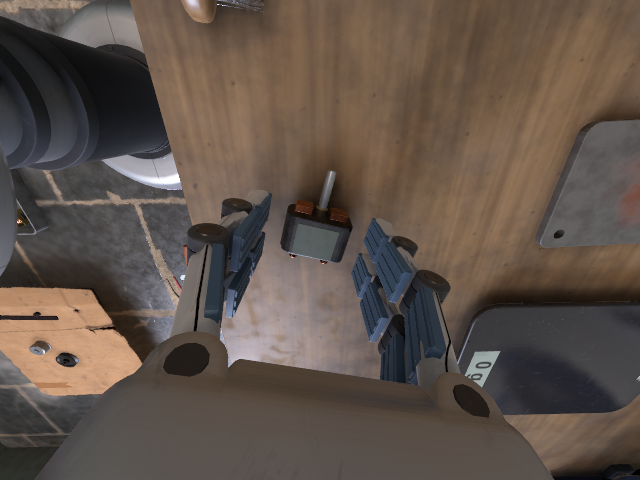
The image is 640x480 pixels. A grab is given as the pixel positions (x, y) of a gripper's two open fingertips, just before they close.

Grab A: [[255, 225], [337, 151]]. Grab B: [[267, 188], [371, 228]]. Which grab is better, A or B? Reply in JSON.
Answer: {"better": "B", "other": "slips"}

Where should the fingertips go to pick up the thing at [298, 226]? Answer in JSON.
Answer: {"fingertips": [[274, 196], [366, 221]]}

